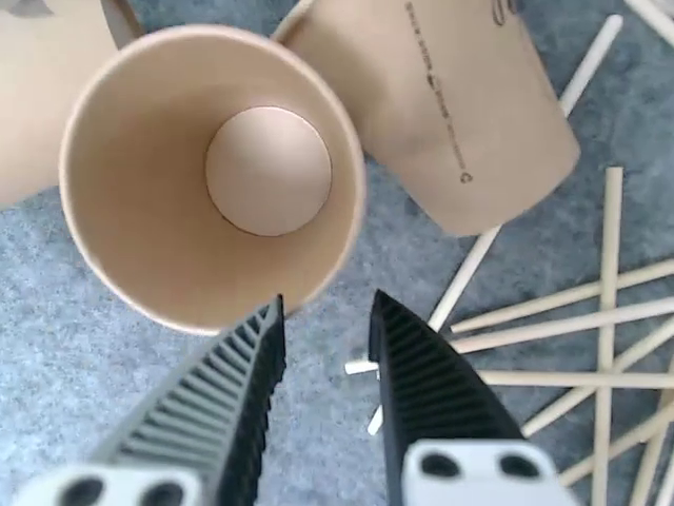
the surface at (463, 434) distance from viewpoint = 8.6 cm
the surface at (569, 110) ↔ the surface at (13, 211) distance = 24.1 cm
distance from camera to the surface at (585, 267) = 21.0 cm
dist the surface at (399, 40) to the surface at (74, 416) = 22.8 cm
the surface at (569, 110) depth (from camera) = 19.2 cm
the surface at (399, 40) distance from viewpoint = 14.0 cm
camera-to-surface at (204, 391) distance = 9.6 cm
depth of the surface at (74, 416) = 23.6 cm
